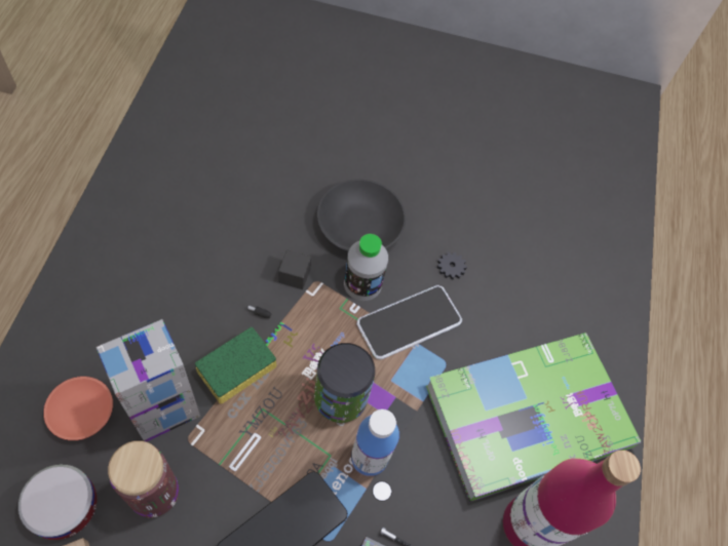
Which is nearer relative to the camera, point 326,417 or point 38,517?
point 38,517

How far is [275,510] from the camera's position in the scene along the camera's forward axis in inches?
36.03

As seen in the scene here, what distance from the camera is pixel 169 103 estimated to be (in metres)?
1.232

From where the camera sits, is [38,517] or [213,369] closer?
[38,517]

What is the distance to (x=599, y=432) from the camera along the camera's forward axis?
0.979m

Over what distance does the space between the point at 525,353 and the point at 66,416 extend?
2.064ft

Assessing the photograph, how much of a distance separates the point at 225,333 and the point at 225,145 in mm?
340

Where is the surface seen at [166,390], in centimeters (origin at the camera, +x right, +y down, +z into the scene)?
(-23.1, 13.8, 84.8)

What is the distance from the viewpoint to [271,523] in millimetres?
907

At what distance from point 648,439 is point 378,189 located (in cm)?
100.1

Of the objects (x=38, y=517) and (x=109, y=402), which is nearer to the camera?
(x=38, y=517)

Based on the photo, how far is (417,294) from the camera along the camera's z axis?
1087mm

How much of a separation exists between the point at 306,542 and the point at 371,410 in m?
0.195

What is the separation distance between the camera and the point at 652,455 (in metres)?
1.690

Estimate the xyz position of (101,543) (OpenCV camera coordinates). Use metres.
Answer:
(-0.322, 0.332, 0.887)

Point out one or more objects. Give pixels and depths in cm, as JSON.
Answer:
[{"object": "bowl", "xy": [360, 213], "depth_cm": 115.3}, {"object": "bottle", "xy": [375, 442], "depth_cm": 85.1}, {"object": "box", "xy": [150, 380], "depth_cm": 80.3}]

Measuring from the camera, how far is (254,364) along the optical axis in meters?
0.983

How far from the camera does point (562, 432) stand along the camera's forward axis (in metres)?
0.974
